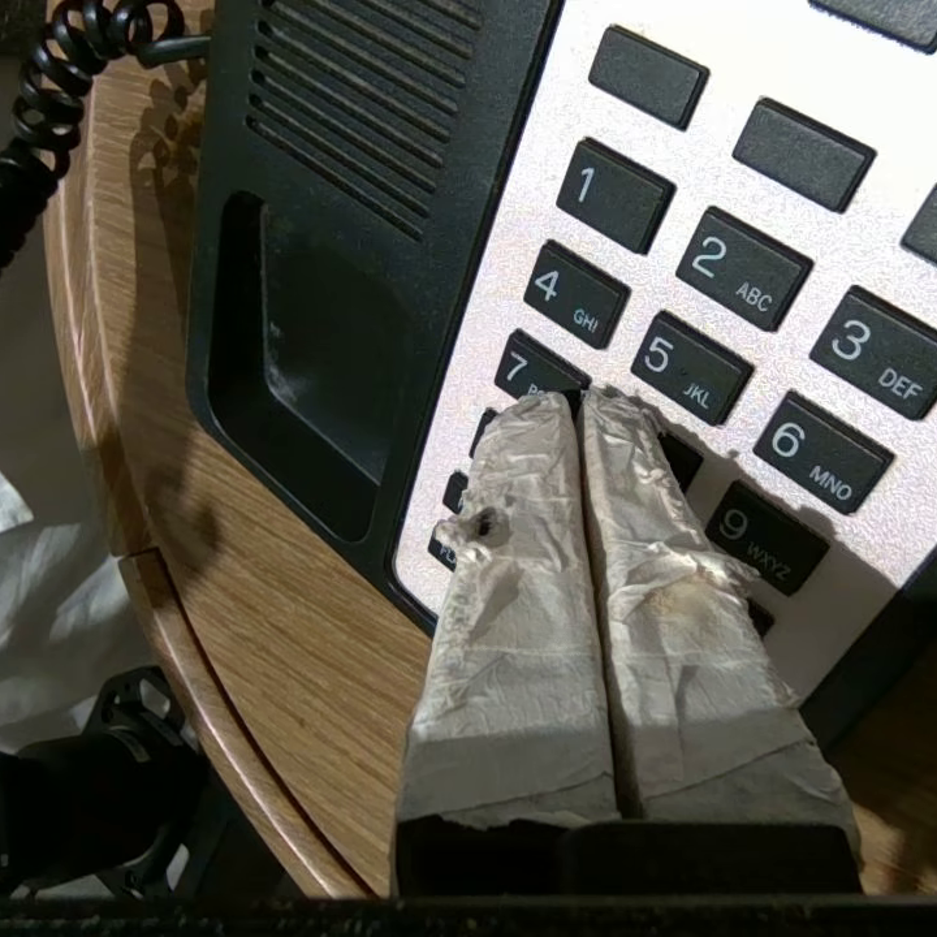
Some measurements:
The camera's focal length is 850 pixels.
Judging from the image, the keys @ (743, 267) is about 1.5 cm long.
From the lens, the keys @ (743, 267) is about 10.4 cm away.
